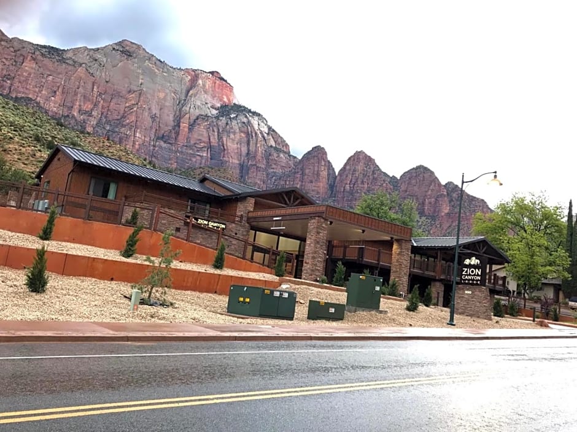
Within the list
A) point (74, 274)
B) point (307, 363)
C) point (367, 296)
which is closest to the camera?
point (307, 363)

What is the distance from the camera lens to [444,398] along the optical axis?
24.1 ft

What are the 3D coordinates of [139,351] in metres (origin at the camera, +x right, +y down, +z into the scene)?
(-3.08, 2.80, 9.45)

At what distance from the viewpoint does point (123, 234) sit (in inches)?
910

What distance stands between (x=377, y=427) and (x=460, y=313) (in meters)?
25.6

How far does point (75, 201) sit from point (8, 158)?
92.3ft

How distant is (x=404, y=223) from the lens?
72.5 metres

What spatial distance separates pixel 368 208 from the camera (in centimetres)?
6981

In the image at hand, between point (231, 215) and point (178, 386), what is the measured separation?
89.8ft

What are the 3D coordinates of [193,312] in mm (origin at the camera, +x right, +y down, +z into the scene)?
(-3462, 3485, 16625)

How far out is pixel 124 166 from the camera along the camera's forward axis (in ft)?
114

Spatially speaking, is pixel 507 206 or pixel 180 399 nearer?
pixel 180 399

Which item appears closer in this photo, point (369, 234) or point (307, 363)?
point (307, 363)

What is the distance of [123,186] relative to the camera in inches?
1335

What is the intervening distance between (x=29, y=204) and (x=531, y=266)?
48.5 metres

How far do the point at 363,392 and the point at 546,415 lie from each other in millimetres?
2699

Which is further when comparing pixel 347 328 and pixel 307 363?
pixel 347 328

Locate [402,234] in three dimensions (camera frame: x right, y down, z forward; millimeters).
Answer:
(8035, 1321, 32344)

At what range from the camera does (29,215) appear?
21.9 m

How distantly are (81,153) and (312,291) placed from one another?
2096 centimetres

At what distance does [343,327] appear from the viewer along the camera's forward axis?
18.0 meters

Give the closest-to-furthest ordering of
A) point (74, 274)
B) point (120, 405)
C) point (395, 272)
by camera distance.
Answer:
point (120, 405)
point (74, 274)
point (395, 272)

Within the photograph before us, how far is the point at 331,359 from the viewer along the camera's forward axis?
10.4 metres
